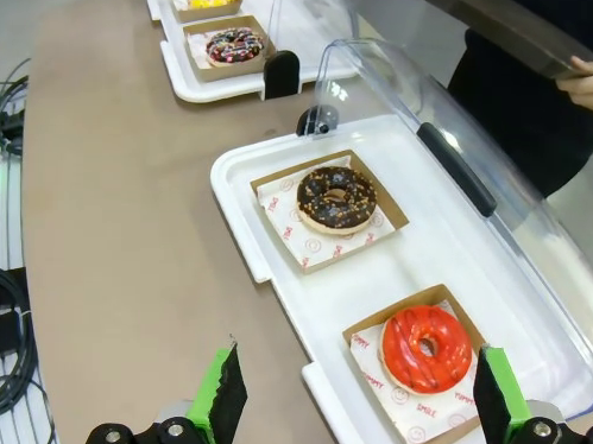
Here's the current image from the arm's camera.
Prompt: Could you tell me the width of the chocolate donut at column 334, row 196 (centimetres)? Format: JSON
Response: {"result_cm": 9.0}

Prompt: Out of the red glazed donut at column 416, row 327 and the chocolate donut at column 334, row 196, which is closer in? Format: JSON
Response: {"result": "red glazed donut"}

